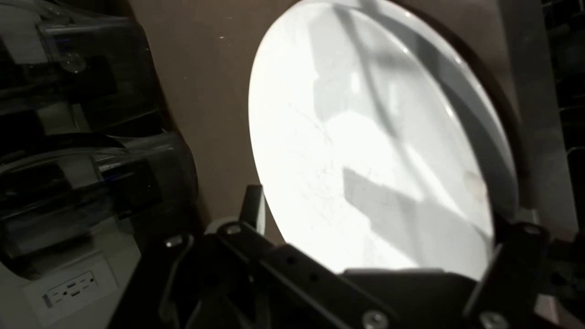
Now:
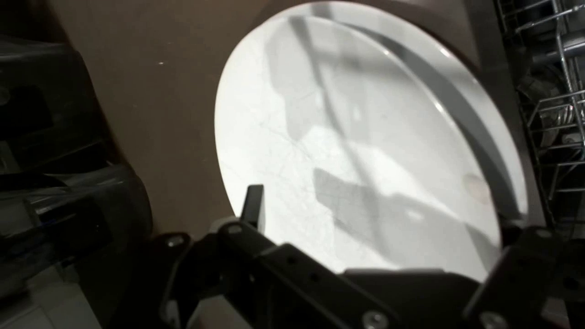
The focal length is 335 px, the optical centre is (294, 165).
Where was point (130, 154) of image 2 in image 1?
[181, 122]
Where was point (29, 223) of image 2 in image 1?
[95, 177]
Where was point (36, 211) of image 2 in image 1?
[99, 168]
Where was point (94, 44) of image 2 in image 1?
[154, 18]
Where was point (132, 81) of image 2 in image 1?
[184, 53]
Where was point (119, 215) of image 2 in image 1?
[168, 178]
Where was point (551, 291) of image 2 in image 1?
on the gripper
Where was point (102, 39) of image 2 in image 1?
[160, 13]
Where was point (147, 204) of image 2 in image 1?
[194, 171]
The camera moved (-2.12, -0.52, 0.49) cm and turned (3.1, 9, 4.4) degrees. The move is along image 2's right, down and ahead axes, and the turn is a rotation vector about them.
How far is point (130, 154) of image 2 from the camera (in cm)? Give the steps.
In image 1: (181, 122)
Lens distortion: small
Corrected for the turn = (181, 122) rotated by (-3.1, -9, -4.4) degrees = (117, 149)
Shift in x = 117 − 130 = -13 px
Pixels from centre = 117 − 294 = -177 px
Depth = (focal length × move right − pixels from centre × move ahead) ÷ shift = (335 × (-2.12) − (-177) × 0.49) ÷ (-13) = (-710.2 − (-86.73)) ÷ (-13) = -623.47 ÷ (-13) = 48.0 cm
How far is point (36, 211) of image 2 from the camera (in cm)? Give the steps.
In image 1: (99, 168)
Lens distortion: small
Corrected for the turn = (99, 168) rotated by (-3.1, -9, -4.4) degrees = (22, 207)
Shift in x = 22 − 36 = -14 px
Pixels from centre = 22 − 294 = -272 px
Depth = (focal length × move right − pixels from centre × move ahead) ÷ shift = (335 × (-2.12) − (-272) × 0.49) ÷ (-14) = (-710.2 − (-133.28)) ÷ (-14) = -576.92 ÷ (-14) = 41.2 cm
